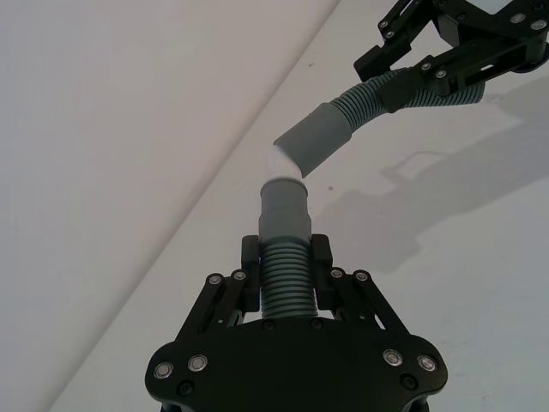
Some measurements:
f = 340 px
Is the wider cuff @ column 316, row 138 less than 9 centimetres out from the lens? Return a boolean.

false

